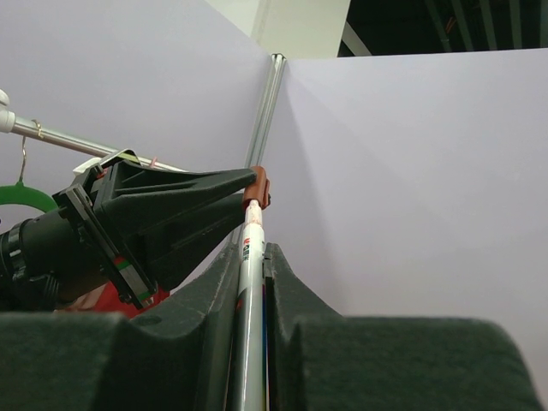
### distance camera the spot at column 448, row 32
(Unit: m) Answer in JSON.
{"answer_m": 3.085}

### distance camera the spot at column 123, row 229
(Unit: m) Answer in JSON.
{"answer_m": 0.185}

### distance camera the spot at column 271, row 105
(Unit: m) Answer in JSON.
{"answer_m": 1.056}

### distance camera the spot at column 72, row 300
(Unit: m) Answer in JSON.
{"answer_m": 0.218}

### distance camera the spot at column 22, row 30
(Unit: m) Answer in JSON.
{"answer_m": 0.570}

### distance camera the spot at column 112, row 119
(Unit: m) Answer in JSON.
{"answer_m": 0.711}

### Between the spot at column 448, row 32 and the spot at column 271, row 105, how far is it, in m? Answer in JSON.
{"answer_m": 2.768}

